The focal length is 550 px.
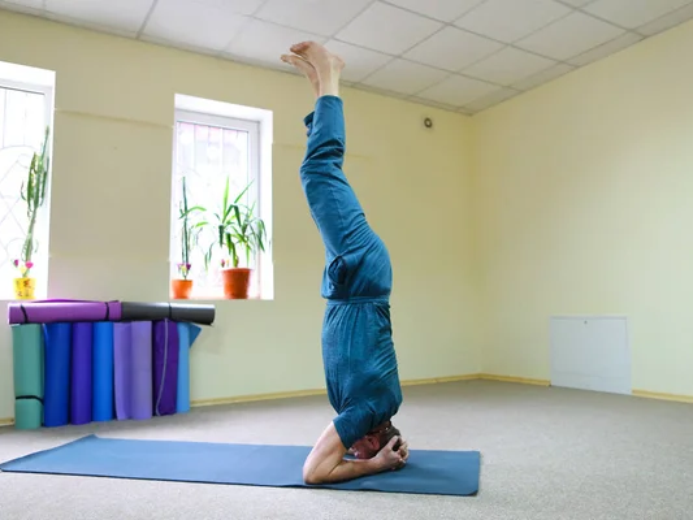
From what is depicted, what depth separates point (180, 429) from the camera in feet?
9.84

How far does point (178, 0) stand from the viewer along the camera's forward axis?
3.43 metres

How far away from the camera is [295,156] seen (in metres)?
4.44

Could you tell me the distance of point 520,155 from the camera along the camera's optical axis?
194 inches

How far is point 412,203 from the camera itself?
499 cm

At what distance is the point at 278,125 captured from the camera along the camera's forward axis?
4406 millimetres

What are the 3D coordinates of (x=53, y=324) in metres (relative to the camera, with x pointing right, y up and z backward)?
(-1.69, -0.37, -3.22)

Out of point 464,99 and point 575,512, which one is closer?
point 575,512

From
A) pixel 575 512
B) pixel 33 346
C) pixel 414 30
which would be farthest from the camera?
pixel 414 30

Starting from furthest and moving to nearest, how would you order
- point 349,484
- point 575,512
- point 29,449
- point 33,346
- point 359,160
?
point 359,160
point 33,346
point 29,449
point 349,484
point 575,512

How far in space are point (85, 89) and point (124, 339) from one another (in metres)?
1.71

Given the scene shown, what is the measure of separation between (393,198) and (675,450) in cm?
308

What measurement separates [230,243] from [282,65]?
1483mm

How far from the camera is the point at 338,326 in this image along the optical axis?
2.04 meters

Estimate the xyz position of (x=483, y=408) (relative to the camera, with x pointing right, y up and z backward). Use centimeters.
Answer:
(87, -95, -345)

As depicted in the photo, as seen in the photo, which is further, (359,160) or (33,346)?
(359,160)

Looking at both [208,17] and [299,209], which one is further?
[299,209]

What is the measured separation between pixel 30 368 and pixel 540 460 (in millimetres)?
2747

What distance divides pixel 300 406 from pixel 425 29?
108 inches

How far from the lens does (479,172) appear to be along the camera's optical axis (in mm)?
5355

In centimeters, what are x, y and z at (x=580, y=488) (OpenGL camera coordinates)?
(80, -78, -185)

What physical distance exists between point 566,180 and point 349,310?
10.3 feet

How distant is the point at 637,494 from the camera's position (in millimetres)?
1766
